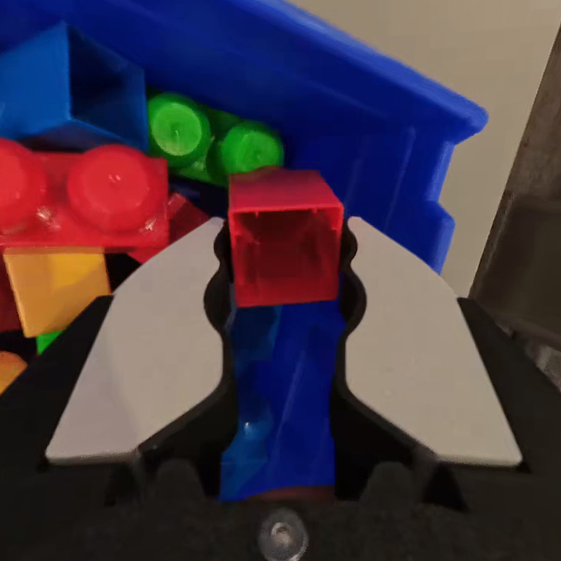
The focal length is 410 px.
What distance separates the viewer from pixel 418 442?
0.213ft

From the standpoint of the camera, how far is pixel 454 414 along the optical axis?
0.07 metres

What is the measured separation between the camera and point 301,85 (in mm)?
129

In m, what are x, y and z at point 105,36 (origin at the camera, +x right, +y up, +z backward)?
(-0.053, 0.075, -0.121)

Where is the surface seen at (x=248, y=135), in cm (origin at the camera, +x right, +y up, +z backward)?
(-1.2, 5.8, -15.8)

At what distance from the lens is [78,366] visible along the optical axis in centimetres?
7.8

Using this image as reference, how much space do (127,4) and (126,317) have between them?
0.262 feet

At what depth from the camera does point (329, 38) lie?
0.323 feet

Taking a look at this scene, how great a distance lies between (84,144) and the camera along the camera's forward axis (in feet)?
0.44

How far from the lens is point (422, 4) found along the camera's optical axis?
0.21 meters

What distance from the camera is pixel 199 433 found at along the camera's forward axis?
0.234 ft

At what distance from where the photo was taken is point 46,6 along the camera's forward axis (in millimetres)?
110

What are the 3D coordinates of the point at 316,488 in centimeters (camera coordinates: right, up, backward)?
(1.4, -7.9, -16.4)
